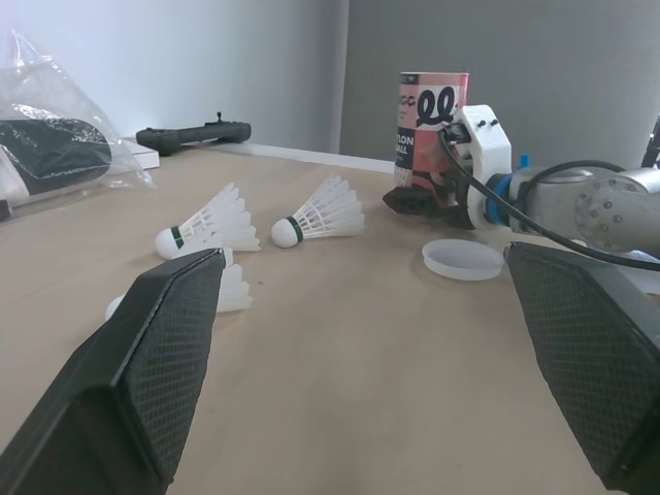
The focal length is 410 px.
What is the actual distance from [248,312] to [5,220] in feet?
1.001

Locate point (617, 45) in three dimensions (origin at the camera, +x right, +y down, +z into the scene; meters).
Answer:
(0.635, -0.437, 0.892)

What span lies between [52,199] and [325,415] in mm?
410

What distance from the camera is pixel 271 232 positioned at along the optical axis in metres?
0.364

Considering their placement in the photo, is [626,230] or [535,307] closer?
[535,307]

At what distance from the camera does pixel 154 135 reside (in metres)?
0.661

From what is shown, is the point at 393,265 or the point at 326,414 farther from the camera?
the point at 393,265

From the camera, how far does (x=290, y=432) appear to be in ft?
0.577

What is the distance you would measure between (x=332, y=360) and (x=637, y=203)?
0.771 feet

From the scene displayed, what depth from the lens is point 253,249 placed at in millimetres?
347

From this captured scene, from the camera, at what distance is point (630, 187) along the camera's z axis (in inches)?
10.98

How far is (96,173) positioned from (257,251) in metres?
0.260

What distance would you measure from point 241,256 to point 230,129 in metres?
0.491

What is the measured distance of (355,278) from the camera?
12.48 inches

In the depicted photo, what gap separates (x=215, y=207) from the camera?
34.3cm

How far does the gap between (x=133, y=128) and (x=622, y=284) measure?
862mm

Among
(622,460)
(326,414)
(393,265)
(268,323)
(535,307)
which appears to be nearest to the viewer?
(622,460)

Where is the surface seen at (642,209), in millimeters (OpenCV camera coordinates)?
(213, -23, 274)

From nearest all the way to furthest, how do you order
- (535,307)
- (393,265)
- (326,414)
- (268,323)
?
(535,307)
(326,414)
(268,323)
(393,265)

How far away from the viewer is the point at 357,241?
388 mm

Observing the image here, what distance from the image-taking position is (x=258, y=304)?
274 millimetres

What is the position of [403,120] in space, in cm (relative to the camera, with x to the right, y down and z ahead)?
(7.8, -13.2, 43.5)

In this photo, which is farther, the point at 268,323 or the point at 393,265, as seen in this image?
the point at 393,265
